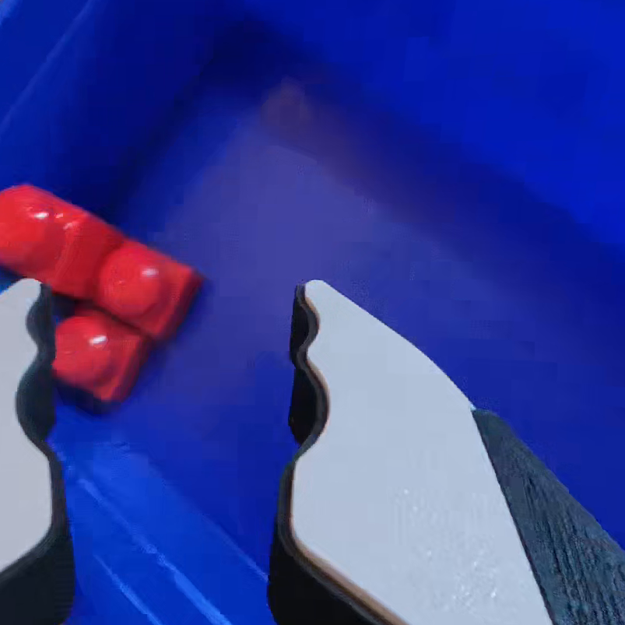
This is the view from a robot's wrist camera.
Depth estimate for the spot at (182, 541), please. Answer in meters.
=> Estimated at 0.23 meters.
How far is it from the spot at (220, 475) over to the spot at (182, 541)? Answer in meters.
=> Just about 0.04 meters.
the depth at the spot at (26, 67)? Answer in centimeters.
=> That's 20 centimeters.
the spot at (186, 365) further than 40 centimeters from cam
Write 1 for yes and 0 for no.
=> 0
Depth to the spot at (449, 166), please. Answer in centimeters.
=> The camera is 27 centimeters from the spot at (449, 166).
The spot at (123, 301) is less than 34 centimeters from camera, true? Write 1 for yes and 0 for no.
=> 1
